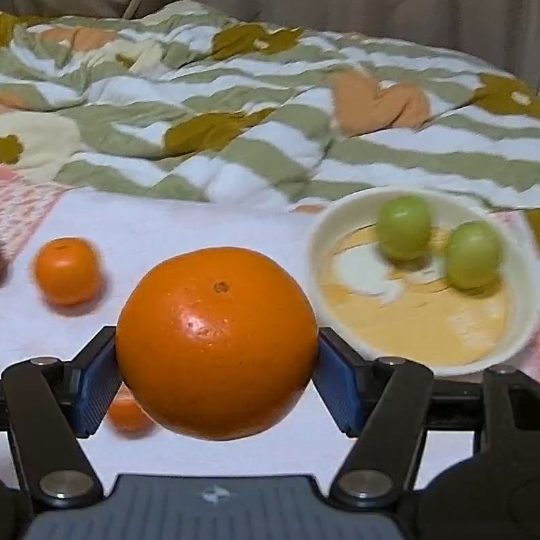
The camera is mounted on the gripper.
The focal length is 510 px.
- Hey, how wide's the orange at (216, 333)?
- Probably around 50 millimeters.
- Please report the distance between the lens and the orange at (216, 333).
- 113 millimeters.
